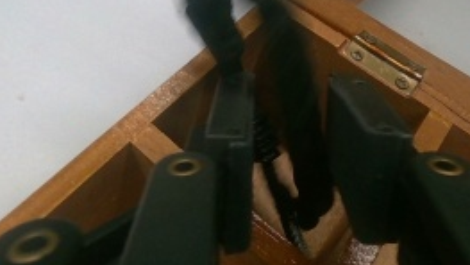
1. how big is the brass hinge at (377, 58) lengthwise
2.4 centimeters end to end.
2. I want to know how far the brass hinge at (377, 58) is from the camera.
Approximately 12.4 centimeters.
